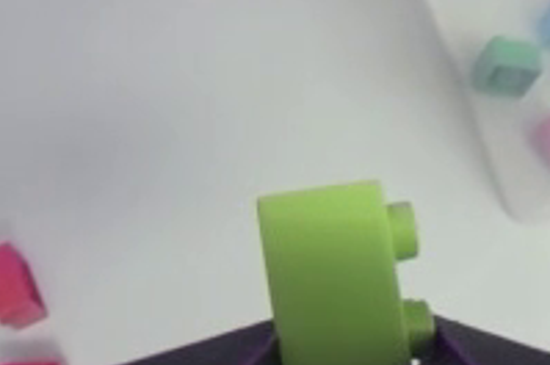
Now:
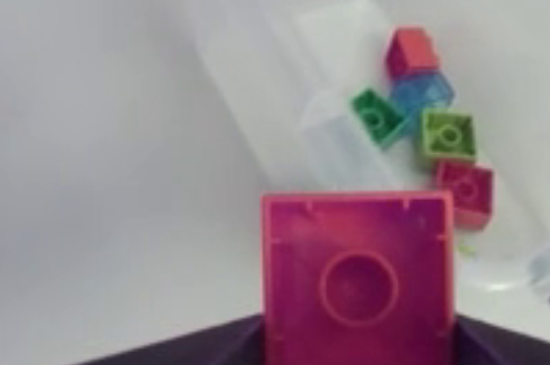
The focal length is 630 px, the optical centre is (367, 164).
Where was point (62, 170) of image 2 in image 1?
[256, 10]
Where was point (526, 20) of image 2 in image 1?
out of view
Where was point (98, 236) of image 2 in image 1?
[286, 73]
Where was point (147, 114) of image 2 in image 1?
out of view
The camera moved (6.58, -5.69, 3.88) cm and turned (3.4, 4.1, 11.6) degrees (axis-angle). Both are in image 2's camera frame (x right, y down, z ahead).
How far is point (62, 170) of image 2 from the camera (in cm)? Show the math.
Match in image 1: (256, 10)
Lens distortion: too large to triangulate
Depth ~ 33.1 cm
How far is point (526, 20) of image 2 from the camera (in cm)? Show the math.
Match in image 1: out of view, so can't triangulate
Depth ~ 32.9 cm
